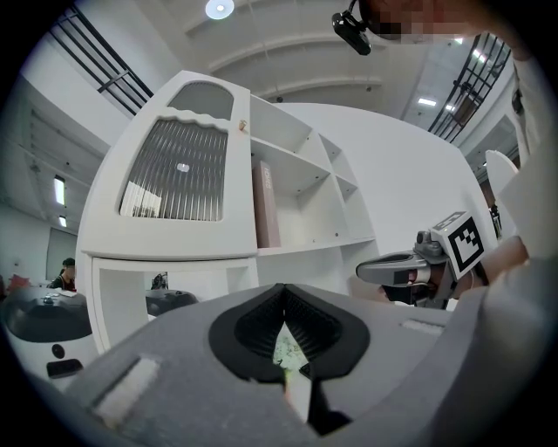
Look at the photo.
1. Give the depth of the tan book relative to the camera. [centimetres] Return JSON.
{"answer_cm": 34.9}
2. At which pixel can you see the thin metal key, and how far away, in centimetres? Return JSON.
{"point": null, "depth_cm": null}
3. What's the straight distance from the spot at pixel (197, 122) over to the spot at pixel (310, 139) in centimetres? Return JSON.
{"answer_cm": 60.6}
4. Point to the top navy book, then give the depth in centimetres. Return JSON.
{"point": null, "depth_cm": null}
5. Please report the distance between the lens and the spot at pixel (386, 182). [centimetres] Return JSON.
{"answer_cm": 83.7}
